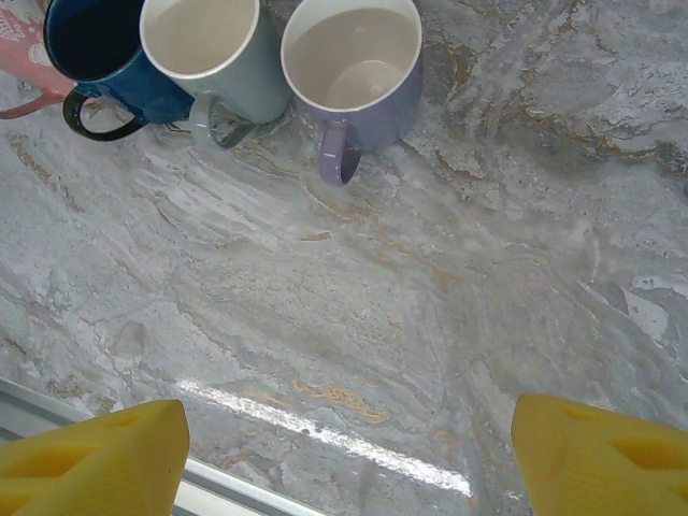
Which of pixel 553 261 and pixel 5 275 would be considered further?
pixel 5 275

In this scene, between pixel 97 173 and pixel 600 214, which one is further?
pixel 97 173

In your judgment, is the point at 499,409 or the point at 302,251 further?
the point at 302,251

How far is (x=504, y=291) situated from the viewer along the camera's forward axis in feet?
0.98

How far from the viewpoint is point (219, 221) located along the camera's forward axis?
350 millimetres

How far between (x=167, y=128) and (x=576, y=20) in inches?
13.42

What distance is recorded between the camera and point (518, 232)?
301mm

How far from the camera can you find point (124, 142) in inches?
14.87

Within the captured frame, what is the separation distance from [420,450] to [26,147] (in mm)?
448

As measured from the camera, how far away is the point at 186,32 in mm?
281

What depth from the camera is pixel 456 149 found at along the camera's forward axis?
316 mm

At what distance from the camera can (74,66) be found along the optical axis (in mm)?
310

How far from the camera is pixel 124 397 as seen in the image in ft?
1.15

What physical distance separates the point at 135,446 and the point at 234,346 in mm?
270

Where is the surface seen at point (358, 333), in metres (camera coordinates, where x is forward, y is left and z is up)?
(0.317, -0.010, -0.057)

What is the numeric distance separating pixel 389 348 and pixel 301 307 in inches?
2.94

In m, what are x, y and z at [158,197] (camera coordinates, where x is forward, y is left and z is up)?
(0.364, 0.163, 0.053)
